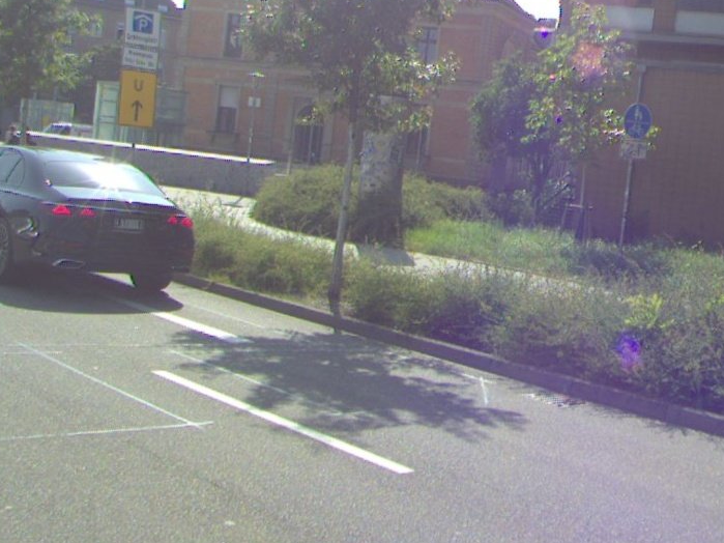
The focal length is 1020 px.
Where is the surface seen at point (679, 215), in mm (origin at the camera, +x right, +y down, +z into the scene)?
(8222, -1385, 25602)

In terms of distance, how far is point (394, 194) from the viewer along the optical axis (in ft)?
72.4

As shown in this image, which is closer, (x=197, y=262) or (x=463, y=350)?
(x=463, y=350)

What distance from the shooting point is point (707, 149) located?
82.5ft

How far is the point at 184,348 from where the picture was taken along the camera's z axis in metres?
9.10

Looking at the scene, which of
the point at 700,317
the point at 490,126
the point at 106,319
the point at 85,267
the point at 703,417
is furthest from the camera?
the point at 490,126

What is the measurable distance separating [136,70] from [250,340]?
9.02 metres

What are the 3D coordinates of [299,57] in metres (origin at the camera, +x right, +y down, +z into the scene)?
(-0.71, -2.48, 12.62)

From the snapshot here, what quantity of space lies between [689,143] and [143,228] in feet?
58.4

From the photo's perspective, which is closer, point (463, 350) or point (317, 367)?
point (317, 367)

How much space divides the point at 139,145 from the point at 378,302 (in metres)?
41.2

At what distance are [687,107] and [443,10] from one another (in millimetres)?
15068

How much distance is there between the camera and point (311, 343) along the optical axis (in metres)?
10.0

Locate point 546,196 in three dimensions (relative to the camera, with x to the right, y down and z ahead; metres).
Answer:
(6.96, -2.69, 38.02)

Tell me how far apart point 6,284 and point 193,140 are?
52365 mm

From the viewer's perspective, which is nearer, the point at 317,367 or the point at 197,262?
the point at 317,367

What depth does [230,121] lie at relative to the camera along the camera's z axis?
2451 inches

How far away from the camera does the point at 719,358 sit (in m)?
8.05

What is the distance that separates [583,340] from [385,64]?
5.03m

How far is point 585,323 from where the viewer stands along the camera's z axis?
29.8 ft

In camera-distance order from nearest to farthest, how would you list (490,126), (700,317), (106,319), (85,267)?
(700,317) < (106,319) < (85,267) < (490,126)

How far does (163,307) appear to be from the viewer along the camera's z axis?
11.6 meters

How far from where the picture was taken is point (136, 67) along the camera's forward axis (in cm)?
1764
